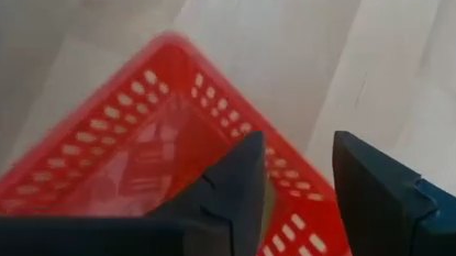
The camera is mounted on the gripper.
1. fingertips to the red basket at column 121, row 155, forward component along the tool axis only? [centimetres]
5.9 centimetres.
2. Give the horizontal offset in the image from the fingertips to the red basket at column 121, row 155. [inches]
Left 3.3 inches.
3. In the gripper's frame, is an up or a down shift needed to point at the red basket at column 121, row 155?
Down.
